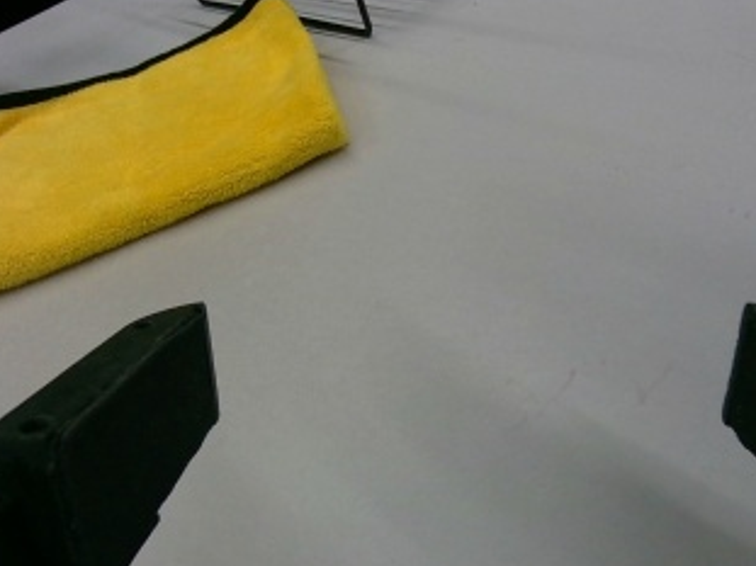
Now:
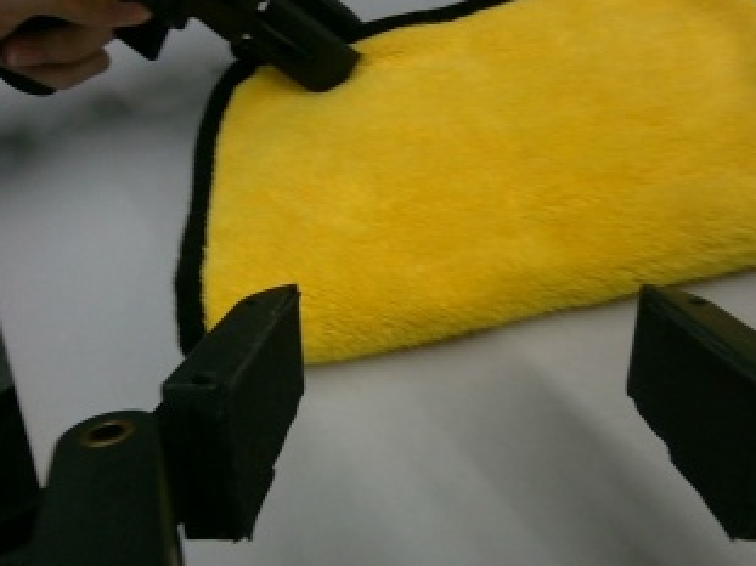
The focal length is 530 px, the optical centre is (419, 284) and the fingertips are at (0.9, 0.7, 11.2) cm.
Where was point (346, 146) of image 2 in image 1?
[38, 161]
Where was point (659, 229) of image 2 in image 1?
[199, 169]
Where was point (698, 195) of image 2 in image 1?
[227, 146]
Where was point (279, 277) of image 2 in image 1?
out of view
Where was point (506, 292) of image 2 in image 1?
[106, 221]
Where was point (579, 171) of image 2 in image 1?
[170, 147]
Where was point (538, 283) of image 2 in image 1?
[125, 212]
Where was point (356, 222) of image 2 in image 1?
[29, 202]
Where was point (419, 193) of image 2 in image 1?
[74, 178]
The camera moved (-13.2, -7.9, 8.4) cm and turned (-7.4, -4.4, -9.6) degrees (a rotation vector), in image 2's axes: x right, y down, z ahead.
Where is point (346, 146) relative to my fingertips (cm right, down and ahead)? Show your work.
Match in image 1: (38, 161)
Lens distortion: small
Without the rotation = (38, 161) rotated by (7.4, 4.4, 9.6) degrees = (112, 35)
Disparity in x = 112 - 346 = -234 px
Pixels from centre = 112 - 419 = -307 px
Depth = (focal length · move right - pixels from centre · move ahead) / disparity = (530 · (-13.2) - (-307) · 8.4) / (-234) = (-6996 - (-2578.8)) / (-234) = -4417.2 / (-234) = 18.9 cm
Right of the camera = (x - centre x) · depth / focal length = (346 - 419) · 18.9 / 530 = -2.6 cm
Down from the camera = (y - centre y) · depth / focal length = (146 - 284) · 18.9 / 530 = -4.9 cm
From the fingertips = (right, down, depth) - fingertips = (-2.6, -4.9, 18.9) - (0.9, 0.7, 11.2) = (-3.5, -5.6, 7.7) cm
Between the fingers? no
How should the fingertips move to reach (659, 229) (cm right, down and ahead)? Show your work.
Match in image 1: (199, 169)
Lens distortion: small
Without the rotation = (199, 169) rotated by (7.4, 4.4, 9.6) degrees = (265, 67)
Disparity in x = 265 - 659 = -394 px
Pixels from centre = 265 - 419 = -154 px
Depth = (focal length · move right - pixels from centre · move ahead) / disparity = (530 · (-13.2) - (-154) · 8.4) / (-394) = (-6996 - (-1293.6)) / (-394) = -5702.4 / (-394) = 14.5 cm
Right of the camera = (x - centre x) · depth / focal length = (659 - 419) · 14.5 / 530 = 6.6 cm
Down from the camera = (y - centre y) · depth / focal length = (229 - 284) · 14.5 / 530 = -1.5 cm
From the fingertips = (right, down, depth) - fingertips = (6.6, -1.5, 14.5) - (0.9, 0.7, 11.2) = (5.7, -2.2, 3.3) cm
Between the fingers? no
